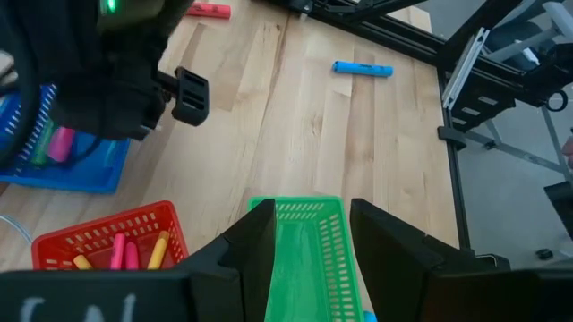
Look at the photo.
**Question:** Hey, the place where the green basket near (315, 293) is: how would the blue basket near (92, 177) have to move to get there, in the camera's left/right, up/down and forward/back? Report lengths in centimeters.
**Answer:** right 25.2, down 13.8, forward 1.8

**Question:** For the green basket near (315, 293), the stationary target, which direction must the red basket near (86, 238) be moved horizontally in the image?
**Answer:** right

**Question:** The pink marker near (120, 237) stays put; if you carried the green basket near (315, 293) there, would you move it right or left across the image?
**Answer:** left

